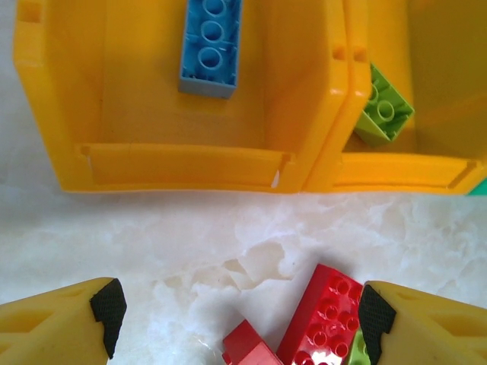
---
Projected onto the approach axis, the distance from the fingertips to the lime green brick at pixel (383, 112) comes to 13.3 centimetres.
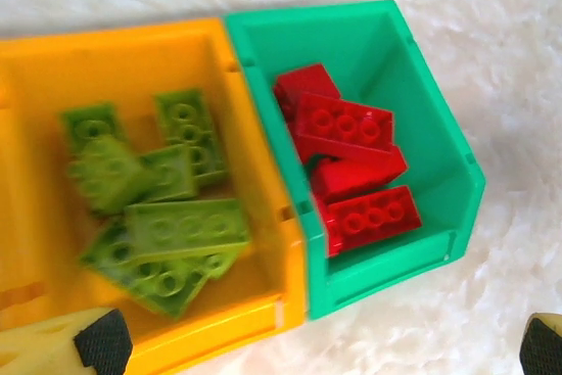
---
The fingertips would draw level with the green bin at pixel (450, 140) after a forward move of 16.9 centimetres.
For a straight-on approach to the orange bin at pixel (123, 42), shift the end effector 10.6 centimetres left and 4.7 centimetres up.
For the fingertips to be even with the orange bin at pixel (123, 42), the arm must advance 15.1 centimetres.
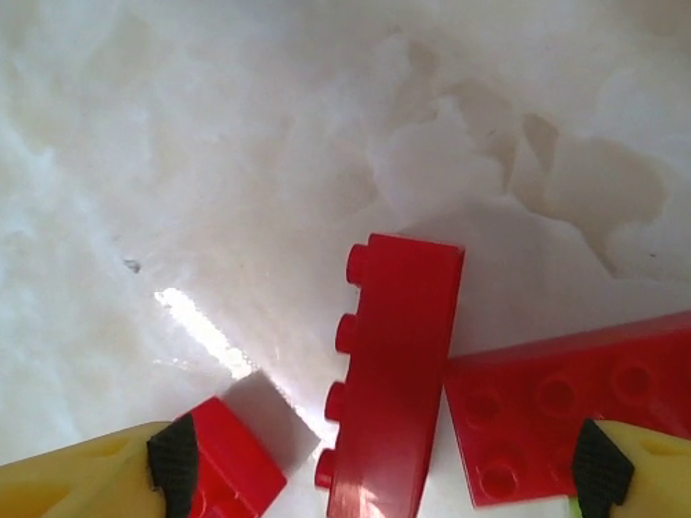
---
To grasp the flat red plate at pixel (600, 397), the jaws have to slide right.
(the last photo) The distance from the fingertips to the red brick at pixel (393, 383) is 2.2 centimetres.
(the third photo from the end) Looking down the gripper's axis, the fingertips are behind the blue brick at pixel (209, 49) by 11.4 centimetres.
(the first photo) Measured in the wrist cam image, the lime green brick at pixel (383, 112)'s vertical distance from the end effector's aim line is 2.8 centimetres up.
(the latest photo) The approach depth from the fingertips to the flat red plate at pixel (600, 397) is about 2.2 centimetres.
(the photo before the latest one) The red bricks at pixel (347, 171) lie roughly 18.2 centimetres from the fingertips.
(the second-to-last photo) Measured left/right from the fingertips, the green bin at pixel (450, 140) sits 7.9 centimetres right.
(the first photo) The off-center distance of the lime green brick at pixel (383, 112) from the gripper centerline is 9.5 centimetres right.
